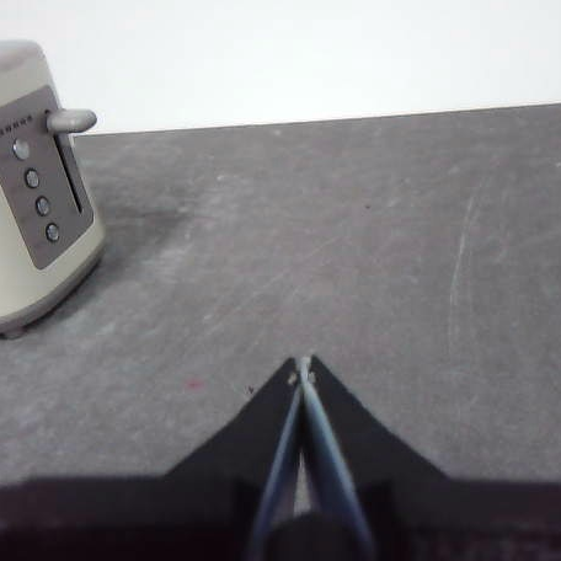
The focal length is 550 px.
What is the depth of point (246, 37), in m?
0.73
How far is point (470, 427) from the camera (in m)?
0.28
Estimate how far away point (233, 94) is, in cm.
77.2
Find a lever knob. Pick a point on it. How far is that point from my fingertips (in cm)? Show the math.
Where the fingertips would meet: pixel (307, 397), depth ≈ 12.3 cm
Lever knob: pixel (71, 121), depth ≈ 38.3 cm
Ahead = object depth - fingertip depth = 38.3 - 12.3 = 26.0 cm
Right of the fingertips ≈ -15.9 cm
Down from the fingertips ≈ -12.8 cm
Total distance = sqrt(ahead^2 + right^2 + down^2) = sqrt(26.0^2 + (-15.9)^2 + (-12.8)^2) = 33.1 cm
